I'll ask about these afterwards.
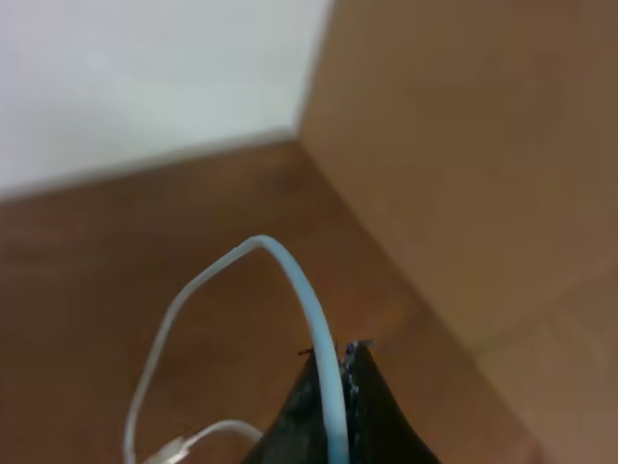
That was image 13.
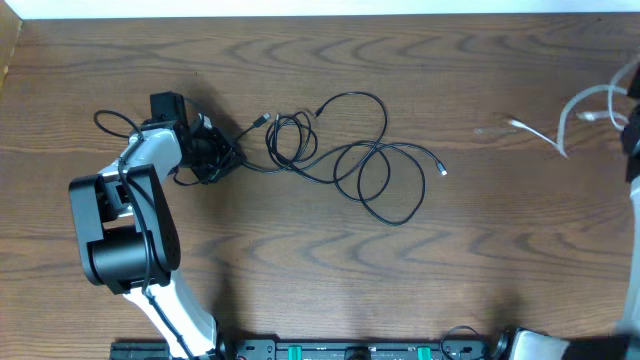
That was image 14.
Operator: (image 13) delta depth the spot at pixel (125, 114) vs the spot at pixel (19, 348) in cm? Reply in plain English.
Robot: The spot at pixel (125, 114) is farther by 9.9 cm.
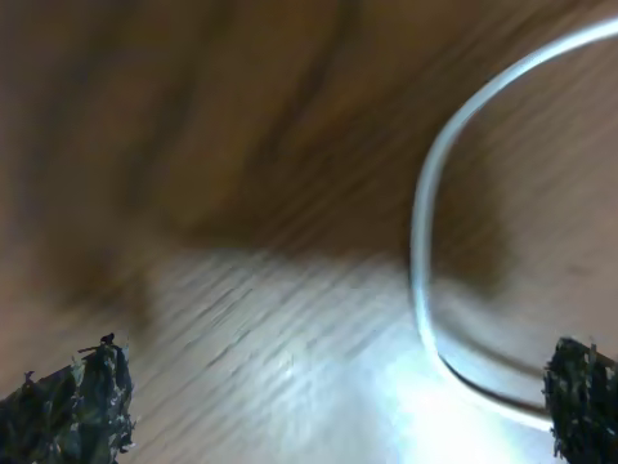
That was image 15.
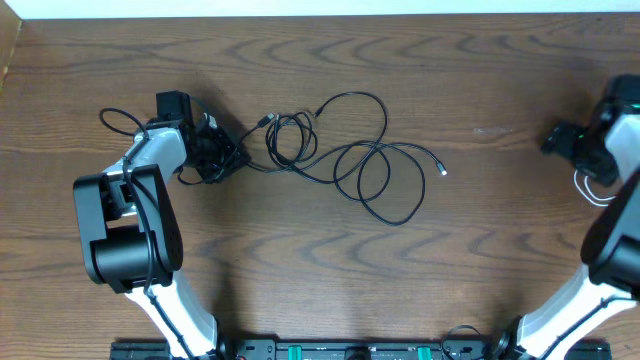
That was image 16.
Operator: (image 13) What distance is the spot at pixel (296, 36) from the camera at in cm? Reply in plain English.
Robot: Around 52.8 cm.
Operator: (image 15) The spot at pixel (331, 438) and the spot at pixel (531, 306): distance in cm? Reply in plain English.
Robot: Roughly 6.8 cm in a straight line.
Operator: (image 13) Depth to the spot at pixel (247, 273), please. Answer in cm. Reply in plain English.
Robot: Looks like 48.7 cm.
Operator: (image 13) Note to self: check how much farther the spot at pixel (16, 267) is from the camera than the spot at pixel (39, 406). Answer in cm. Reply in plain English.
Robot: Looks like 6.2 cm.
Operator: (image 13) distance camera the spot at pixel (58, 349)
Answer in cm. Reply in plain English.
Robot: That's 38.6 cm.
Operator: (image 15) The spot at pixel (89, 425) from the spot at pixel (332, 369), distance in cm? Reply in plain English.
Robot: Best guess: 5.9 cm.
